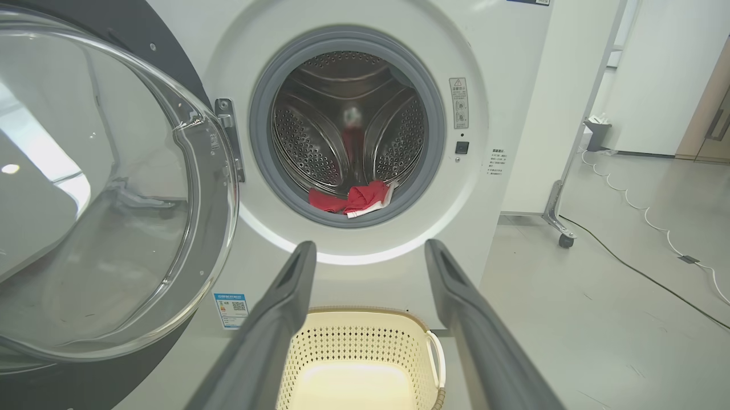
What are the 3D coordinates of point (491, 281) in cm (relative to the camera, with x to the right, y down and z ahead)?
(39.5, 19.9, 87.1)

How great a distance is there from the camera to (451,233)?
1.752ft

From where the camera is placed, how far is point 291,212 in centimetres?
52.6

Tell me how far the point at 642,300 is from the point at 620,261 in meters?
0.23

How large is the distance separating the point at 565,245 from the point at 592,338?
48.0 cm

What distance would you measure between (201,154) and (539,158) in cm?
113.5

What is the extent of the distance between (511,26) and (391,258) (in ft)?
1.37

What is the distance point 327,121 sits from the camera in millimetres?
692

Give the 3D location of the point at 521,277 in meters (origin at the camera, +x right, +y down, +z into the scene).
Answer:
(0.503, 0.192, 0.896)

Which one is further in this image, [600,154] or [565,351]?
[600,154]

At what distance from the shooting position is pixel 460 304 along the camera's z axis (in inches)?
3.07

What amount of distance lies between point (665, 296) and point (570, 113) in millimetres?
672

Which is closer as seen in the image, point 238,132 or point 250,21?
point 250,21

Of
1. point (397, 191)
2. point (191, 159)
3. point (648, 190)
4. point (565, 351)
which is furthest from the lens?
point (648, 190)

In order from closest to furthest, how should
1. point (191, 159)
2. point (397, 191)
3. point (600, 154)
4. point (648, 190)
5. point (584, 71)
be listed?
point (191, 159), point (397, 191), point (584, 71), point (648, 190), point (600, 154)

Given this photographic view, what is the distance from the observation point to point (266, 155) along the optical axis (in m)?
0.48

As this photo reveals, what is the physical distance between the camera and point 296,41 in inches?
16.04

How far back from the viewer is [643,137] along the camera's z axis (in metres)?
2.55

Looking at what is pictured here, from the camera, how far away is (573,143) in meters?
1.02

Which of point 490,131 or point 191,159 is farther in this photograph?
point 490,131

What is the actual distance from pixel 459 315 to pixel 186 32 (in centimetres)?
51.5

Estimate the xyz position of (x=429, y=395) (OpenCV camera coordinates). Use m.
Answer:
(0.104, 0.289, 0.451)

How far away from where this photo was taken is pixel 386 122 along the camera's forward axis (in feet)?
2.32
